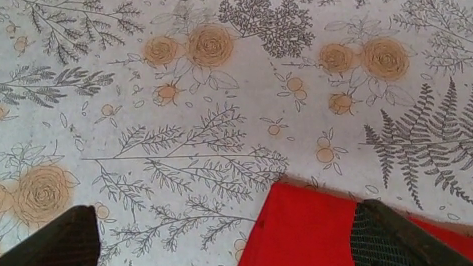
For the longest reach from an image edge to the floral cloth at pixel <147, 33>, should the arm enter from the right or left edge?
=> right
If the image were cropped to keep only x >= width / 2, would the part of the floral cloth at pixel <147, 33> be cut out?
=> yes
